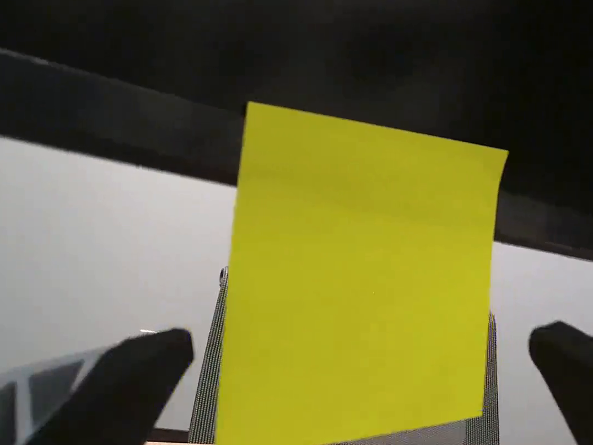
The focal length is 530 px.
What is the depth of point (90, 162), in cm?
209.1
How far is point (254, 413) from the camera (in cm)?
11.2
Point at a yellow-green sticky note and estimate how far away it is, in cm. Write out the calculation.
Pixel: (361, 231)
Edges: (345, 441), (375, 125)
Size in the image = sqrt((375 - 345)^2 + (441 - 125)^2) = 317 px
Real size ≈ 7.5 cm
Distance = focal length * real size / size in the image = 530 * 7.5 / 317 = 12.5 cm
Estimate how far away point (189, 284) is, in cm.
216.6
